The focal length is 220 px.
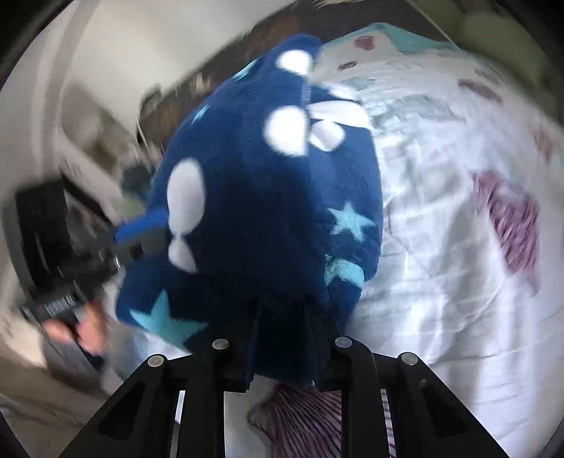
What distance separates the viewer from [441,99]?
0.184 metres

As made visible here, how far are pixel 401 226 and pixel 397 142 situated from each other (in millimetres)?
102

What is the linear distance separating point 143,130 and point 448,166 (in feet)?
5.958

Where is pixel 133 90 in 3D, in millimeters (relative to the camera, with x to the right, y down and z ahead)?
(-1243, -1275, 1104)

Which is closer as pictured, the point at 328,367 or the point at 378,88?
the point at 328,367

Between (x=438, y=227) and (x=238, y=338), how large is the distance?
0.132 meters

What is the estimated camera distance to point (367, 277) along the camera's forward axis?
4.65 inches

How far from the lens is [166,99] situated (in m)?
1.092

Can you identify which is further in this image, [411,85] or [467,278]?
[411,85]

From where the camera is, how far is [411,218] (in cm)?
12.9

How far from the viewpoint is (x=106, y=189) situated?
230.0 centimetres

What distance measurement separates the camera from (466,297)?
84 millimetres

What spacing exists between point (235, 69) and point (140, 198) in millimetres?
1013

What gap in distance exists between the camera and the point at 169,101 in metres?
1.093

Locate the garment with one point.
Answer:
[254, 197]

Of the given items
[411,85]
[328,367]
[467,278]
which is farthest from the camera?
[411,85]

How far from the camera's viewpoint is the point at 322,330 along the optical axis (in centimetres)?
8.4

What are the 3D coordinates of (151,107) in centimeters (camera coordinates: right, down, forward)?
(-97.4, -101.6, 112.8)
